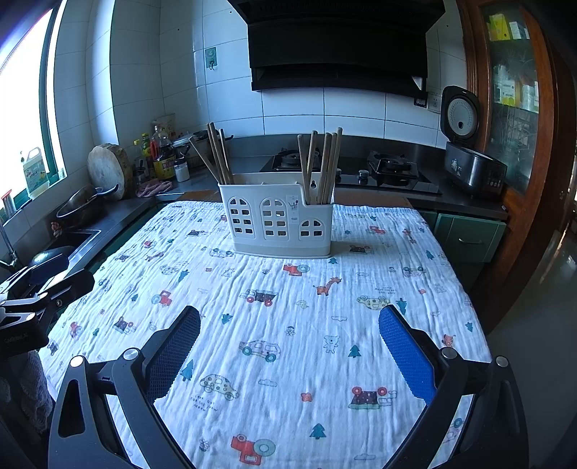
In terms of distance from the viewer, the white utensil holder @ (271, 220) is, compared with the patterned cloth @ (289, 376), farther.
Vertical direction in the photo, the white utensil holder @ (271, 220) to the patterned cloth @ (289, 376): down.
